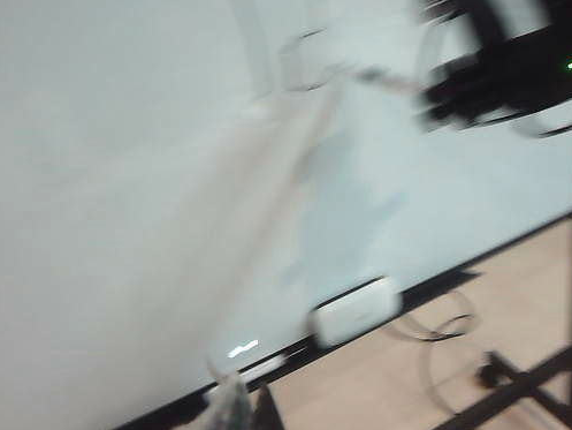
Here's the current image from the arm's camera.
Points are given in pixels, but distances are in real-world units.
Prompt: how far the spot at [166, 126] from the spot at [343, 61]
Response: Around 8.8 inches, point to point.

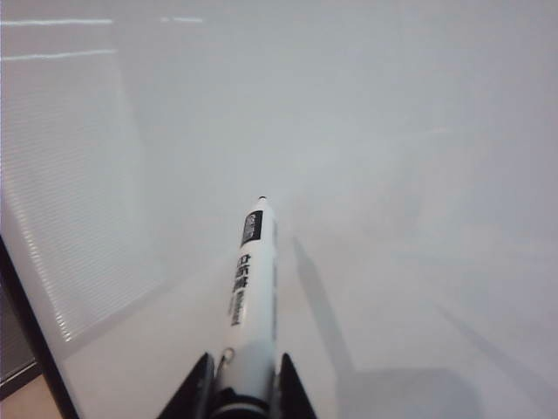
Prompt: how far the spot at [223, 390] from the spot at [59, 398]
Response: Around 31.5 inches, point to point.

